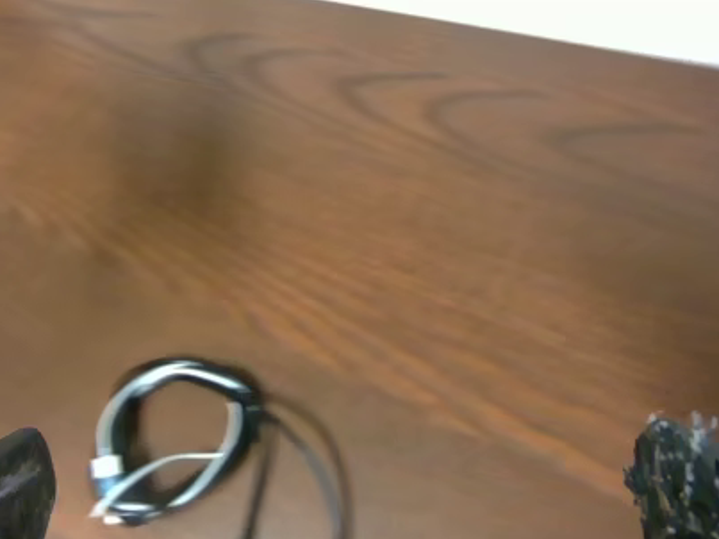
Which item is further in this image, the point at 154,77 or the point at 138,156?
the point at 154,77

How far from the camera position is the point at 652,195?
0.428 m

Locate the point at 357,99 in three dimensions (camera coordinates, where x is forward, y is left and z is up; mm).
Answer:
(533, 2, 156)

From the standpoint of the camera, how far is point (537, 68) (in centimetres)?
50.3

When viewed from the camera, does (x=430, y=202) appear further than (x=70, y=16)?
No

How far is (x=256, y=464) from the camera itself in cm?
40.0

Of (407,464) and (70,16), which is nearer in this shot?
(407,464)

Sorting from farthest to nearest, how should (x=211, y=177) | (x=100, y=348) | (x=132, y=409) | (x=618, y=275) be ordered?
(x=211, y=177)
(x=100, y=348)
(x=132, y=409)
(x=618, y=275)

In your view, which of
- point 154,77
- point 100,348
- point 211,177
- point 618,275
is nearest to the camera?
point 618,275

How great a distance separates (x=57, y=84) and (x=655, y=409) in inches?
26.24

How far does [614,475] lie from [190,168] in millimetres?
425

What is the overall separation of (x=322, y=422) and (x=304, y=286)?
10.8 cm

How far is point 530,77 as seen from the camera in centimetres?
50.0

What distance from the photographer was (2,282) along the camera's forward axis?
20.74 inches

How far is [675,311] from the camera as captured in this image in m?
0.388

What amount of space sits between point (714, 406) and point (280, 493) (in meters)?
0.278

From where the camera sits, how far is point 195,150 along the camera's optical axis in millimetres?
549

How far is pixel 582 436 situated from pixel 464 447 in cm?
7.3

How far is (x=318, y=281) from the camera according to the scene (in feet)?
1.495

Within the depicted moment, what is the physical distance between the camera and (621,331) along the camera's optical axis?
0.390 meters

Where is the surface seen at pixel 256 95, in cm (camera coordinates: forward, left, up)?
(56.4, 10.2, 17.0)

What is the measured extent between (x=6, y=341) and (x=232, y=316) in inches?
8.56

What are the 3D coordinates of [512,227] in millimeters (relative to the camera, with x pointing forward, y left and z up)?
(441, -114, 31)
